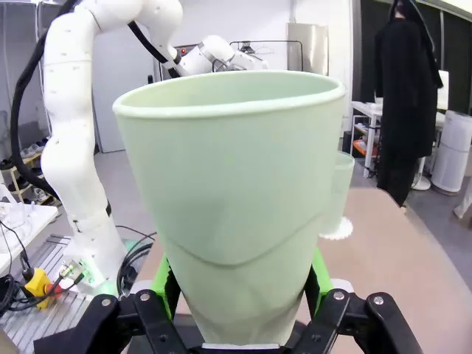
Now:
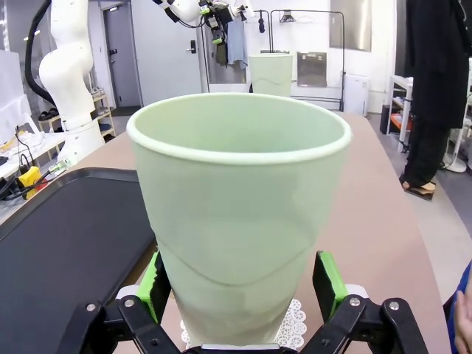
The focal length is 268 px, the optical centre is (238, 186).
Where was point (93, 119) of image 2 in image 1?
[109, 215]
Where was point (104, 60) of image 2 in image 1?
hidden
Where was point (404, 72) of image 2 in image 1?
[361, 99]
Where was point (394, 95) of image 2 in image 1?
[356, 122]
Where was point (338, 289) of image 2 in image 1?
on the gripper
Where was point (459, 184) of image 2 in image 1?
[427, 201]
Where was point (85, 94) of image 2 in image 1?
[97, 187]
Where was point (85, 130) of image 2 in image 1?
[102, 229]
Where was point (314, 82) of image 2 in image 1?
hidden
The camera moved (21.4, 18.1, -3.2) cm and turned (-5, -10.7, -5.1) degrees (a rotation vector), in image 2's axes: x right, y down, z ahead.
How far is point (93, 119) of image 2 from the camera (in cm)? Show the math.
In image 1: (109, 215)
Lens distortion: too large to triangulate
Depth by eye ≈ 67.4 cm
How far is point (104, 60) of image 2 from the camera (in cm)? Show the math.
In image 1: hidden, so can't triangulate
Depth by eye ≈ 405.6 cm
